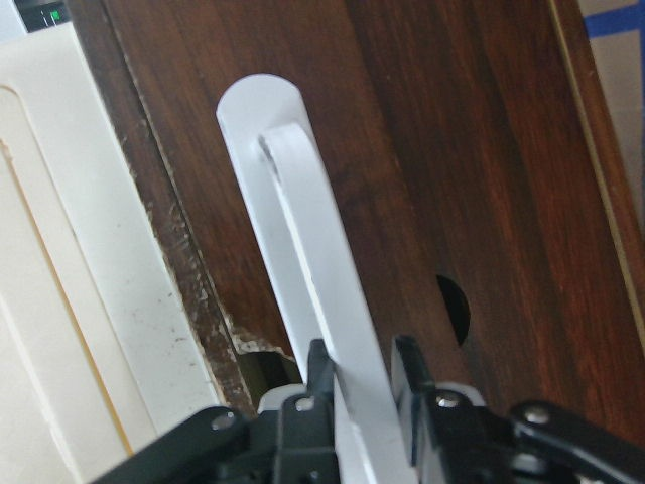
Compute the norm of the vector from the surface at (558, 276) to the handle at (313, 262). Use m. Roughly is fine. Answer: 0.13 m
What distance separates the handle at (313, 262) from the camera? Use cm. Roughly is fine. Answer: 14 cm
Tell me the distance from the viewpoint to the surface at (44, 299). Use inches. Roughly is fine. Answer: 7 in
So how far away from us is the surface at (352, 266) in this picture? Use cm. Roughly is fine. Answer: 15 cm
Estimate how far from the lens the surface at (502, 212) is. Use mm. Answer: 209 mm
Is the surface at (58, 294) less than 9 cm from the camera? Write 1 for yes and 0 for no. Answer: 0
